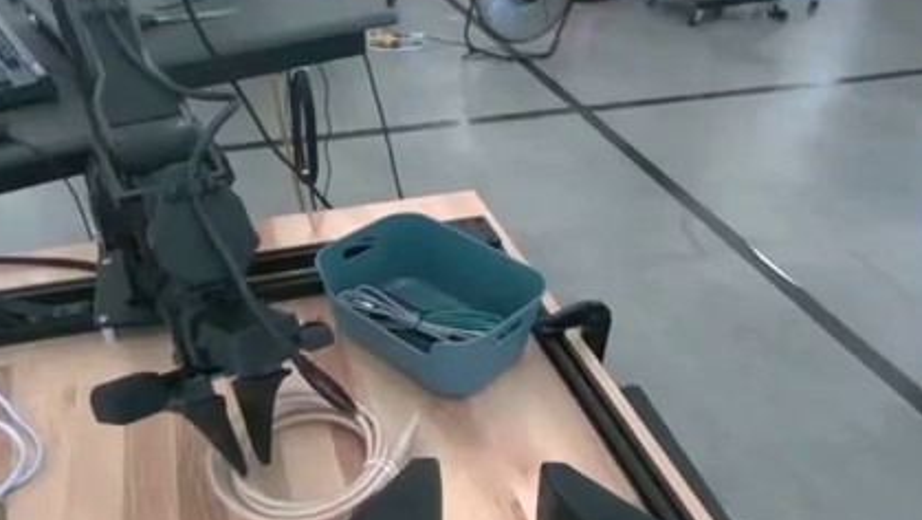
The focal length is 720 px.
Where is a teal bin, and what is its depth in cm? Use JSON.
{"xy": [410, 256], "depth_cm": 76.6}
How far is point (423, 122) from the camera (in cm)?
335.5
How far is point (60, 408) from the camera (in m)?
0.65
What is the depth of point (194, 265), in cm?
45.7
